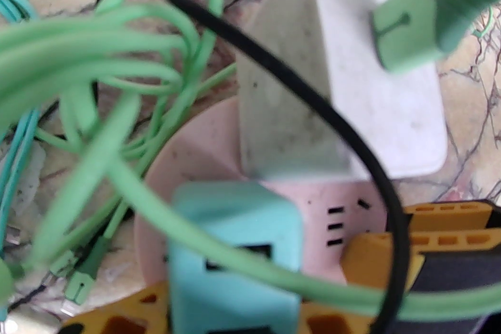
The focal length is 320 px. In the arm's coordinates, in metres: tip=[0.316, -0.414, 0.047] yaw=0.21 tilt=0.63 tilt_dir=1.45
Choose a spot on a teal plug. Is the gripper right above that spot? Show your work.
Teal plug: pixel (229, 302)
Going straight down, the gripper lands at: (212, 287)
Error right in the picture: about -0.006 m (measured in the arm's xy plane; from this camera angle, the point appears right of the landing spot)
Error up in the picture: about 0.011 m (measured in the arm's xy plane; from this camera angle, the point appears below the landing spot)
Picture right, in the arm's axes = (cos(yaw), sin(yaw)) = (cos(0.21), sin(0.21)) = (0.978, 0.208)
Picture up, in the arm's axes = (-sin(yaw), cos(yaw)) = (-0.208, 0.978)
Move = error right * picture right + error up * picture up = -0.006 * (0.978, 0.208) + 0.011 * (-0.208, 0.978) = (-0.008, 0.010) m
Target = tip + move = (0.316, -0.414) + (-0.008, 0.010) = (0.308, -0.404) m
Length of the move = sqrt((-0.008)^2 + 0.010^2) = 0.013 m
Lined up (within 0.02 m)? 0.013 < 0.02, so yes
